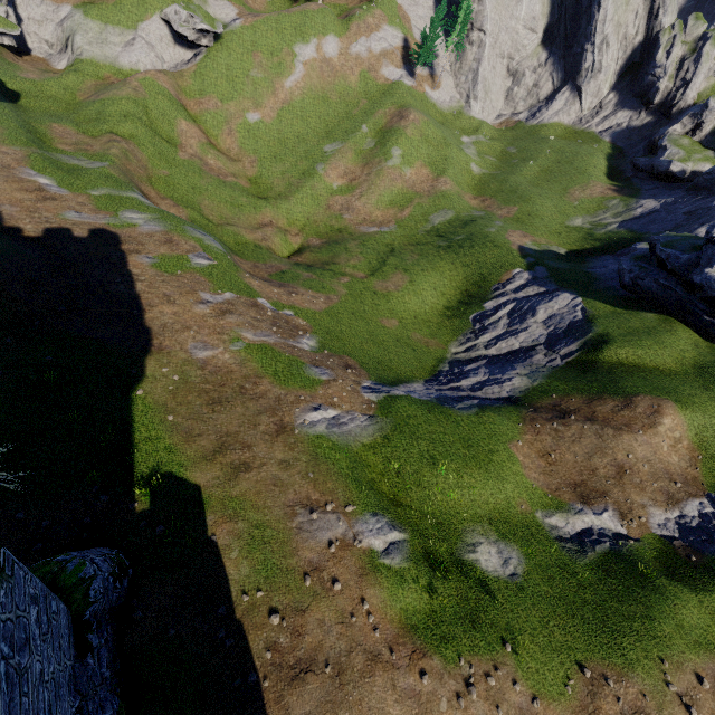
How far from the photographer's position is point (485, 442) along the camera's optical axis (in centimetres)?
2019

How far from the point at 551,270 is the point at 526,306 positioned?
6269 millimetres

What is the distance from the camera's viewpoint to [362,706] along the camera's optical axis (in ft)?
35.2

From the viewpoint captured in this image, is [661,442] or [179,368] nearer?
[179,368]

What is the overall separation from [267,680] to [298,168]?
52.5 m

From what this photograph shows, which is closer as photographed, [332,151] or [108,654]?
[108,654]

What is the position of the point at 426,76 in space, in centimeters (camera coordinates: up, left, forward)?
(4745, -1160, 6038)

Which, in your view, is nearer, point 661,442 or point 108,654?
point 108,654

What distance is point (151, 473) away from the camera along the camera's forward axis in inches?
586

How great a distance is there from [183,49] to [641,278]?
62.2 meters

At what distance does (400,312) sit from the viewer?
35188 millimetres

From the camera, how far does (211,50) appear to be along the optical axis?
1921 inches

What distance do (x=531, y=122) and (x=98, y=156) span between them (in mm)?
64635

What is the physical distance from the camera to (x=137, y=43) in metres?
45.9

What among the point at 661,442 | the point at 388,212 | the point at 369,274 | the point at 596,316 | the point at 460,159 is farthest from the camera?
the point at 460,159

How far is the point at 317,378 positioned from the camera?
72.7 ft

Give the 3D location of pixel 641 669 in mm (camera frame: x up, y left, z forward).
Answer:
(-11273, -10265, 12906)

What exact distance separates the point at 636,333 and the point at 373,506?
24.5m

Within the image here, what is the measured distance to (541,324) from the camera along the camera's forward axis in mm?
31312

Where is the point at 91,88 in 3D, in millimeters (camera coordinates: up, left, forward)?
(31613, 31350, 42062)

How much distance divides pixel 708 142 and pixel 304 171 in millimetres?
54573

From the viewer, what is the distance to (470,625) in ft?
44.1

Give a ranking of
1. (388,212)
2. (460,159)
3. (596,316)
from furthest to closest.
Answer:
(460,159)
(388,212)
(596,316)
